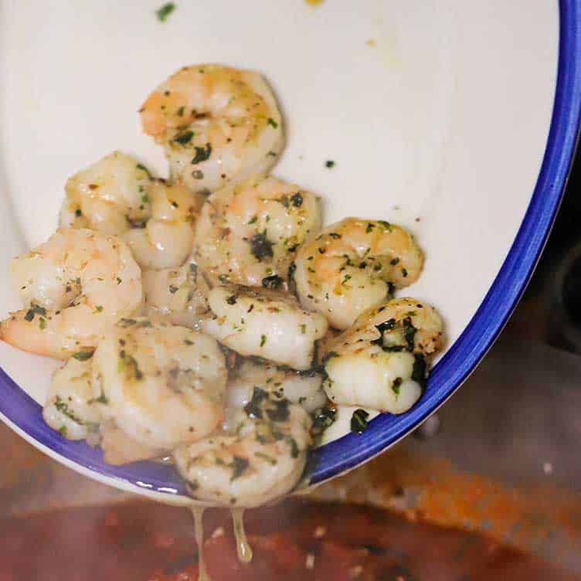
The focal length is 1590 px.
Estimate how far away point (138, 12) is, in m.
0.489
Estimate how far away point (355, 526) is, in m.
0.588
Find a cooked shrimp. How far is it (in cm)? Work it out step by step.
Location: (71, 293)
Edges: (5, 342), (127, 248)
Size in the image = sqrt((127 - 5)**2 + (342 - 248)**2) = 154 px
Physical size ~ 4.5 cm
Distance from the camera = focal length * physical size / size in the image = 1590 * 4.5 / 154 = 46.5 cm
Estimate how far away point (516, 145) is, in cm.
45.0
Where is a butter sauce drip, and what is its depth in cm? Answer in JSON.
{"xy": [202, 559], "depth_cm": 50.7}
